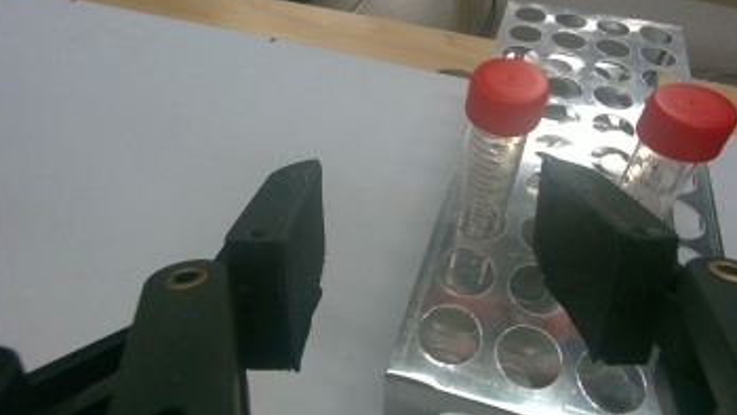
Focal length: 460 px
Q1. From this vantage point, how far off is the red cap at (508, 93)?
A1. The camera is 11.6cm from the red cap at (508, 93).

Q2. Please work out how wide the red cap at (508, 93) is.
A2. Looks like 1.9cm.

